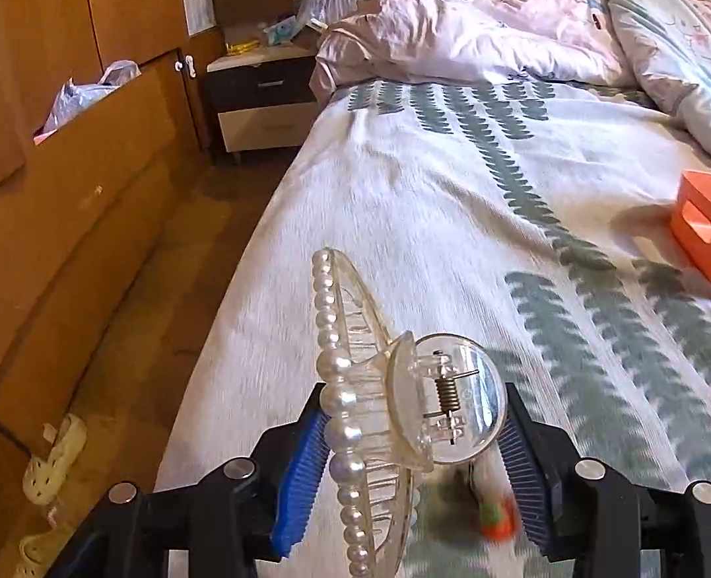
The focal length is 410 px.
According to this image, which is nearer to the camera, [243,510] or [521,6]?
[243,510]

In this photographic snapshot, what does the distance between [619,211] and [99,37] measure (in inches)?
48.23

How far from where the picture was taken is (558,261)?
0.333 meters

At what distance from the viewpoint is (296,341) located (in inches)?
11.89

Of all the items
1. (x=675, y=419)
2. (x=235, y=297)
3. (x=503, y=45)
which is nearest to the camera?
(x=675, y=419)

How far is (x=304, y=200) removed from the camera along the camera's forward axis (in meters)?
0.460

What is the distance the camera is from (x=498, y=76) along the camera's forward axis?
0.695 meters

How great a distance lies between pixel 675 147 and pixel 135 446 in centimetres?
116.0

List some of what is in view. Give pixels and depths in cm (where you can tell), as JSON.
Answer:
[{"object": "clip", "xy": [386, 421]}, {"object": "bed", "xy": [472, 230], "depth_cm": 37.8}]

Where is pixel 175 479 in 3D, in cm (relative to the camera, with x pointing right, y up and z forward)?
(-12.8, -13.0, 24.3)

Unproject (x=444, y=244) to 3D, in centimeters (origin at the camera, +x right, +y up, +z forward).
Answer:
(8.0, 4.0, 36.0)

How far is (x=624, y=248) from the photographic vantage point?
330 mm

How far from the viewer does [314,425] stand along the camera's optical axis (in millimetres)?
93

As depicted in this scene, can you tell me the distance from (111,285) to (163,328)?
0.557 ft

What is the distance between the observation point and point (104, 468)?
2.196 feet

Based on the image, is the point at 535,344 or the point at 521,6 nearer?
the point at 535,344

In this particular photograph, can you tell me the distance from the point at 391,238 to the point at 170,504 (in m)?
0.320

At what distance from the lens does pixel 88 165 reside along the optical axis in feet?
2.221
